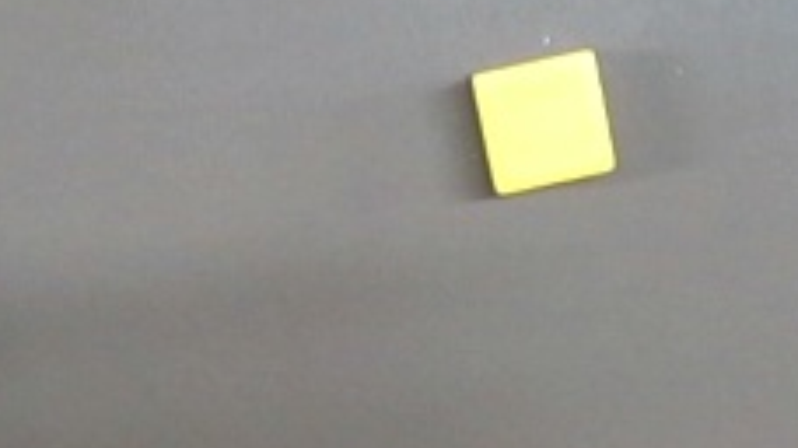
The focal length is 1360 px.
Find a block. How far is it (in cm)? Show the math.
Location: (544, 120)
Opposite edges: (482, 136), (608, 109)
Apparent size = √((608 − 482)² + (136 − 109)²) = 129 px
Actual size ≈ 5.3 cm
Distance from the camera = focal length × actual size ÷ apparent size = 1360 × 5.3 ÷ 129 = 55.9 cm
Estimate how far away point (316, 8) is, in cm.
57.9
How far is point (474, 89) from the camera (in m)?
0.553
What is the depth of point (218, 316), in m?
0.614
